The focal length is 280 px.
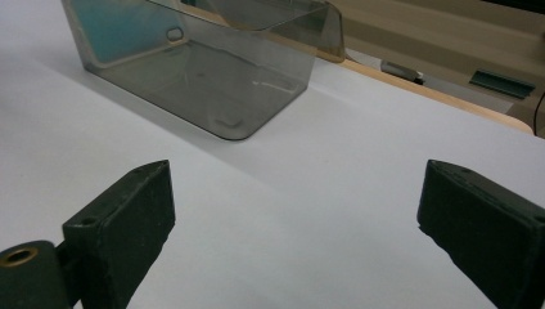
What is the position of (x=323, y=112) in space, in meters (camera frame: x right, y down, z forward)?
(0.058, -0.048, 0.314)

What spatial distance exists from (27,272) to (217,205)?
0.479 ft

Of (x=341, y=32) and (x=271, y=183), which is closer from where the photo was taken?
(x=271, y=183)

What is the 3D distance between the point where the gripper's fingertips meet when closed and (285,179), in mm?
114

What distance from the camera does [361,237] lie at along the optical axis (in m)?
0.192

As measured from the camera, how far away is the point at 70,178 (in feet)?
0.644

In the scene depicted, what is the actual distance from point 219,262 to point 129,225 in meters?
0.108

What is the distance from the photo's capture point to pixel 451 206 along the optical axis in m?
0.081

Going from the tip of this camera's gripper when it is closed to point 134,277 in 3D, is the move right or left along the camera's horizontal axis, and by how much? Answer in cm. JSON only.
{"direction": "left", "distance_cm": 4.4}

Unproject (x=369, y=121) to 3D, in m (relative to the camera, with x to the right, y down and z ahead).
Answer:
(0.110, -0.038, 0.313)

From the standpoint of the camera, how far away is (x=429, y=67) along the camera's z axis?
4.107ft

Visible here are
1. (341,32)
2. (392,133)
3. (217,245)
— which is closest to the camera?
(217,245)

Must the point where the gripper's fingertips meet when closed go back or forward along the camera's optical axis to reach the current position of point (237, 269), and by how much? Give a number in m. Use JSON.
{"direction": "forward", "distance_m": 0.051}

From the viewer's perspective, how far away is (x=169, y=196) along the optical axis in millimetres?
90

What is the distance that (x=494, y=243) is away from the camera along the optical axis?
68 millimetres

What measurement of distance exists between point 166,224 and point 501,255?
91 millimetres

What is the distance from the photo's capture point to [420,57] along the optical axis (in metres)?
1.248

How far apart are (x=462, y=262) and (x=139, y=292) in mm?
147

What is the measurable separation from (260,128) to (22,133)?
0.196 meters

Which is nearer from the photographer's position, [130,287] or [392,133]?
[130,287]

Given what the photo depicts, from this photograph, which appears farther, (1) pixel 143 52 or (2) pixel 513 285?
(1) pixel 143 52

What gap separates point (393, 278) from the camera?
0.562 feet

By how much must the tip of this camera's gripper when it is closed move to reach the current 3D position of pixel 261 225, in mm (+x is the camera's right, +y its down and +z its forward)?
(-16, 40, 76)

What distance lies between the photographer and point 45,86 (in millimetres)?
277

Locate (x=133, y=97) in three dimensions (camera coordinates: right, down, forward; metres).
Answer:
(-0.141, -0.059, 0.284)

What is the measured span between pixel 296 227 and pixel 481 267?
12.8 cm

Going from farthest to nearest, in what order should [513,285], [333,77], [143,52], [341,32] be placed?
[333,77] > [341,32] > [143,52] > [513,285]
